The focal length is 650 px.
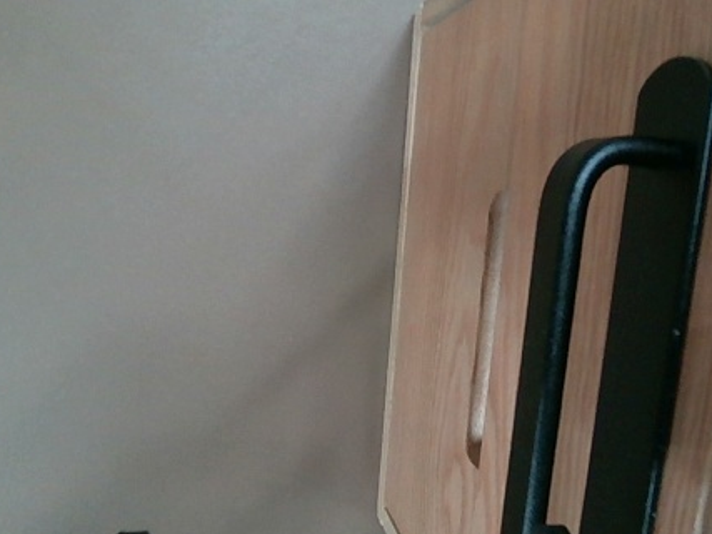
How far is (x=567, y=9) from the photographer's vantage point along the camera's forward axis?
0.719ft

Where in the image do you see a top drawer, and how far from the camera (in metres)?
(632, 292), 0.169 metres

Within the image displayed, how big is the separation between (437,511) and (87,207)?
256 millimetres

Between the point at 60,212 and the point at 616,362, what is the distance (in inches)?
12.45

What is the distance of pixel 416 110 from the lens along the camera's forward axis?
389mm

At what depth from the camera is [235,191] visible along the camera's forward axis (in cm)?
39.2

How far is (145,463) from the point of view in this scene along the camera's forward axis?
0.403 meters

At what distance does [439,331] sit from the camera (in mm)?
332

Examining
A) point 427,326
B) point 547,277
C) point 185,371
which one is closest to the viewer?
point 547,277

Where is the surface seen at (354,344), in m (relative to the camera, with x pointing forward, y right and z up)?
(0.419, -0.001, -0.051)

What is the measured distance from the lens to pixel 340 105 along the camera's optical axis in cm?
39.7

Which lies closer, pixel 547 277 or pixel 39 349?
pixel 547 277

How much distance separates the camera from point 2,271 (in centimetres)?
37.2

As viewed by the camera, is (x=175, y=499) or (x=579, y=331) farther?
(x=175, y=499)

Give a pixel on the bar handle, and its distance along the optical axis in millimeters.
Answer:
(556, 392), 154 millimeters

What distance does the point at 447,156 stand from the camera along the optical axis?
333 millimetres

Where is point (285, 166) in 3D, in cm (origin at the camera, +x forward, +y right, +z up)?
(39.5, -4.2, 6.0)

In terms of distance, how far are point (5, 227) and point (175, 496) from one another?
0.624ft

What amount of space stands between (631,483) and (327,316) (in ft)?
0.873
